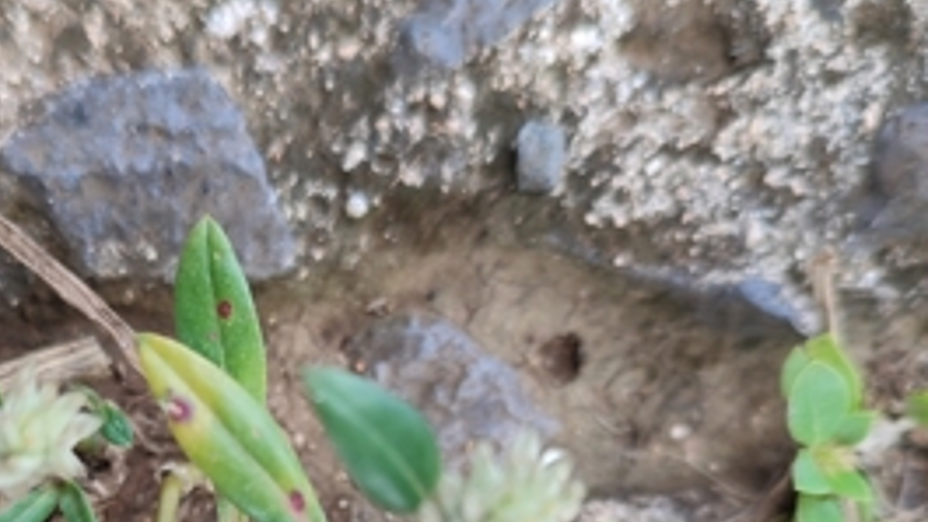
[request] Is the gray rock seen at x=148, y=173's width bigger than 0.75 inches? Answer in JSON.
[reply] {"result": true}
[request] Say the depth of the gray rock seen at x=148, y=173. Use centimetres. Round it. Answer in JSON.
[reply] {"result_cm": 33}
